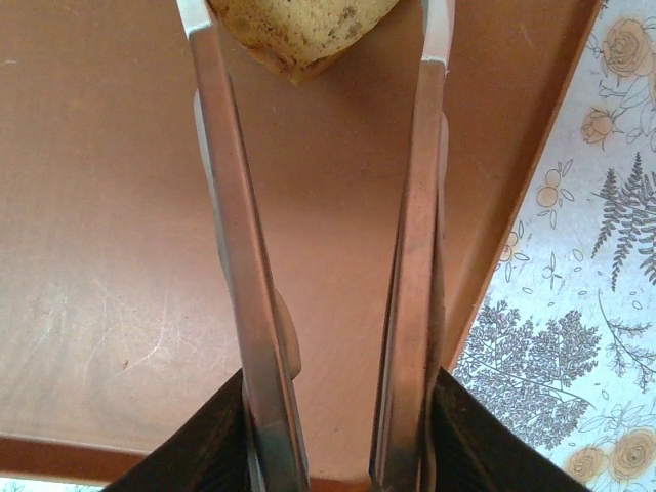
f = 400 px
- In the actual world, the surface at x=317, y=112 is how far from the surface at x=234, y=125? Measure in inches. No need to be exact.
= 3
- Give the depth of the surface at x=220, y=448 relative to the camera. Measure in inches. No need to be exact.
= 3
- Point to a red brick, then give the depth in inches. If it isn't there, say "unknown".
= unknown
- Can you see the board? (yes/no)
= yes
